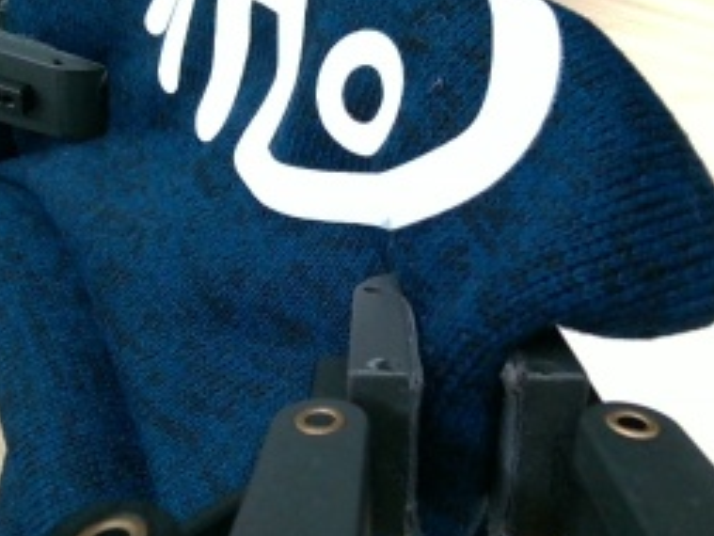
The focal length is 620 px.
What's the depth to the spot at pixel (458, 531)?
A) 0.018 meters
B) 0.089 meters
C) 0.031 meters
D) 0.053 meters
B) 0.089 meters
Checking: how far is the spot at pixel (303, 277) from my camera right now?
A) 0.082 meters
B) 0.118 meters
B) 0.118 meters
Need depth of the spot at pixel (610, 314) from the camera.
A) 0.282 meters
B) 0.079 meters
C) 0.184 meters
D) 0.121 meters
B) 0.079 meters
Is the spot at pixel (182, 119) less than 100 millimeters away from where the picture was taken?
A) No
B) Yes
A) No
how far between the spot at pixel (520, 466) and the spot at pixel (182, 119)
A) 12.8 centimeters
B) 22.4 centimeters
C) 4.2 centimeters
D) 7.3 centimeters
A) 12.8 centimeters
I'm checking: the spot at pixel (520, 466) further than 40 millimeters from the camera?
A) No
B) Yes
B) Yes
